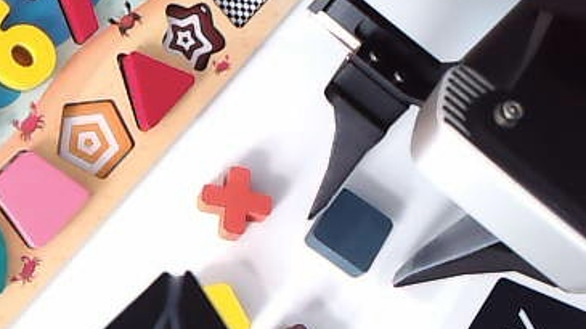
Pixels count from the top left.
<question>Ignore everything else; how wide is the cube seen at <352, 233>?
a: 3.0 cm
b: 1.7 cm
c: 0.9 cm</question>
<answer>a: 3.0 cm</answer>
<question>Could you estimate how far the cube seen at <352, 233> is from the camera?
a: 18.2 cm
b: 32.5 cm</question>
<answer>b: 32.5 cm</answer>
